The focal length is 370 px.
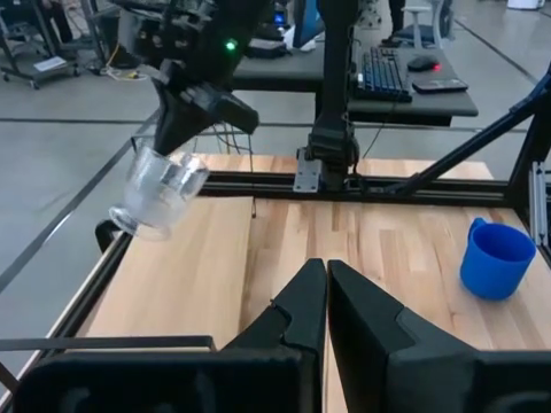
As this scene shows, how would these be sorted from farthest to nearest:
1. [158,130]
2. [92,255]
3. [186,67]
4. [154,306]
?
[92,255] > [154,306] > [158,130] > [186,67]

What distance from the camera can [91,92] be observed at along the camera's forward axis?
388.6 centimetres

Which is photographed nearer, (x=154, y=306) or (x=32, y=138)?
(x=154, y=306)

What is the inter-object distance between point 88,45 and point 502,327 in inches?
194.56

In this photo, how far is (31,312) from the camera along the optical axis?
170.1cm

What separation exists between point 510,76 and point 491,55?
2.258ft

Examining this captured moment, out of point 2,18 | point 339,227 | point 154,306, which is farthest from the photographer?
point 2,18

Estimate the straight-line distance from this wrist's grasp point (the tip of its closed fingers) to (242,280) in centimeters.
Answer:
45.3

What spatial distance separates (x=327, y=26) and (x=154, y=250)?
17.92 inches

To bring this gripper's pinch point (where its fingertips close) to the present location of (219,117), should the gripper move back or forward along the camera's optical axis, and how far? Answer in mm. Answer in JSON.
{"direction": "forward", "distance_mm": 208}

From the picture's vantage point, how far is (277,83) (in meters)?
1.111

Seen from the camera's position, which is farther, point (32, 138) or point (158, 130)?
point (32, 138)

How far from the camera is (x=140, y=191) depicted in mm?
389

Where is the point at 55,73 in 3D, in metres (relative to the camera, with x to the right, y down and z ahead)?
(-2.353, -1.421, 4.067)

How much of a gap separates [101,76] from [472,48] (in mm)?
4213

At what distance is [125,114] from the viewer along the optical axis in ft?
11.097

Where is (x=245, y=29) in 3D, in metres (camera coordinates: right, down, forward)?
(-0.028, -0.166, 0.351)

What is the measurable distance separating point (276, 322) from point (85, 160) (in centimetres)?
311.7

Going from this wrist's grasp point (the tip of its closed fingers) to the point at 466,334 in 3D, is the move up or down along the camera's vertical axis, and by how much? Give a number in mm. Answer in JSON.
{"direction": "down", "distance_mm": 159}

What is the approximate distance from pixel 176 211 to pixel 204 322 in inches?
6.69

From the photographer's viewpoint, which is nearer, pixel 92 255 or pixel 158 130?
pixel 158 130

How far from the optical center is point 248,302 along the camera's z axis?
57.3 centimetres

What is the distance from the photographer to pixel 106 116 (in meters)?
3.372

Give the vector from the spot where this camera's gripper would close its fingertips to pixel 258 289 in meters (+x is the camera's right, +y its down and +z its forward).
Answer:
(-0.041, 0.112, 0.482)

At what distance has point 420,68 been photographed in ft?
3.905

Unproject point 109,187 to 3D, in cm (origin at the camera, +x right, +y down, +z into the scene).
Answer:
(-109.4, -12.5, 249.8)

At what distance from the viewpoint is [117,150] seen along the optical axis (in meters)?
2.918
